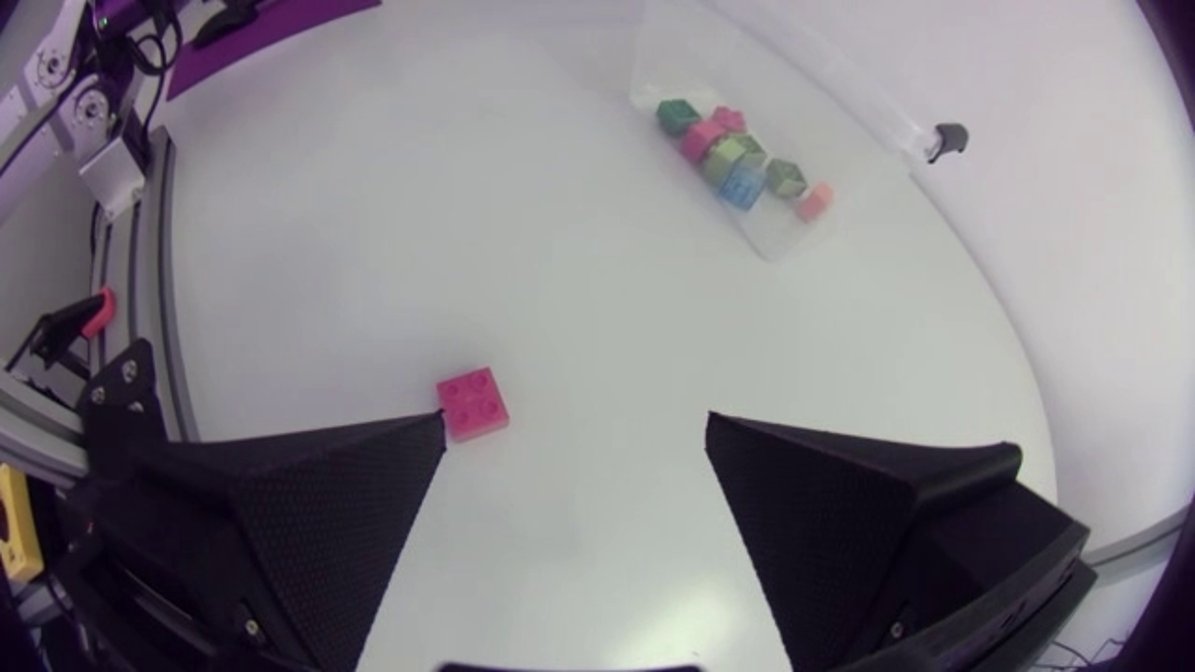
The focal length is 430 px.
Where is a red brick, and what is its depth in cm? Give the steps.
Position in the image: (473, 404)
Opposite edges: (461, 373), (481, 434)
Size in the image = √((481 − 461)² + (434 − 373)²) = 64 px
Actual size ≈ 3.4 cm
Distance = focal length × actual size / size in the image = 430 × 3.4 / 64 = 22.8 cm
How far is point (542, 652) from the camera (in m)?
0.174
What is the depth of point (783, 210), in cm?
27.9
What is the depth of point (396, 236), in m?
0.274
